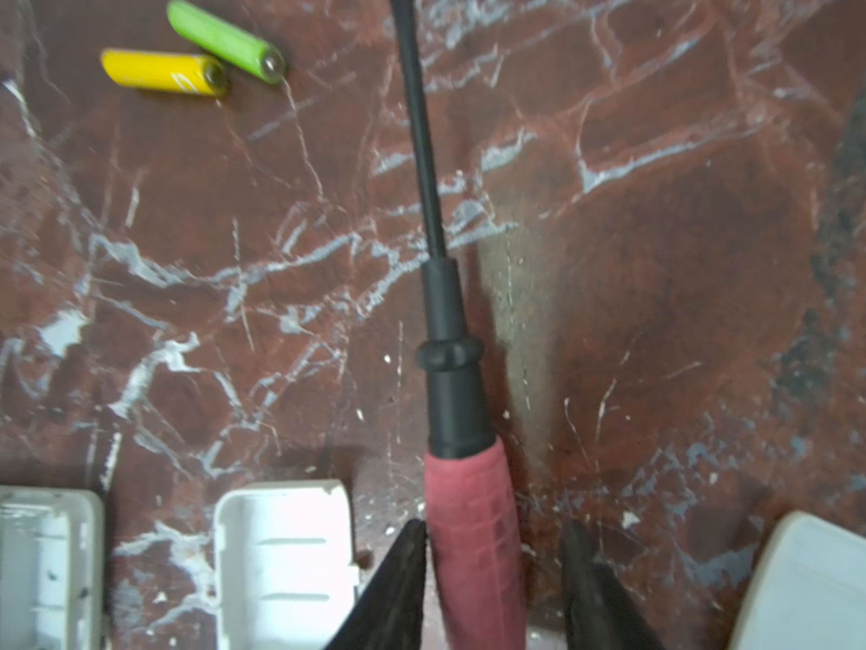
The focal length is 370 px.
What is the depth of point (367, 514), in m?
0.114
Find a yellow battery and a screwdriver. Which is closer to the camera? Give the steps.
Yellow battery: at (157, 71), depth ≈ 12.5 cm
Screwdriver: at (471, 506), depth ≈ 8.2 cm
Comparison: 8.2 < 12.5
Closer to the camera: screwdriver
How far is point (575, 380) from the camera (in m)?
0.105
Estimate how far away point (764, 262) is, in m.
0.098
